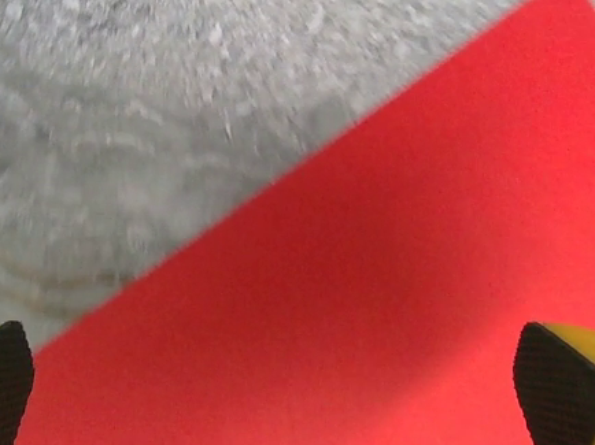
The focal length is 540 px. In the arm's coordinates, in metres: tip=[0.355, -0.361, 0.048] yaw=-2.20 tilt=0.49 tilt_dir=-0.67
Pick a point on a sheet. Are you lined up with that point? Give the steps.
Sheet: pixel (395, 288)
Where the gripper would land: (269, 312)
Offset right in the image ≈ 0.029 m
Offset up in the image ≈ 0.006 m
Image right, in the arm's axes = (cos(yaw), sin(yaw)) = (cos(-2.20), sin(-2.20)) = (-0.589, -0.808)
Image up, in the arm's axes = (-sin(yaw), cos(yaw)) = (0.808, -0.589)
Move = offset right × image right + offset up × image up = 0.029 × (-0.589, -0.808) + 0.006 × (0.808, -0.589) = (-0.012, -0.027) m
New position = tip + move = (0.355, -0.361) + (-0.012, -0.027) = (0.343, -0.388) m
Length of the move = √((-0.012)² + (-0.027)²) = 0.030 m
Lined up (within 0.02 m)? 0.030 ≥ 0.02, so no
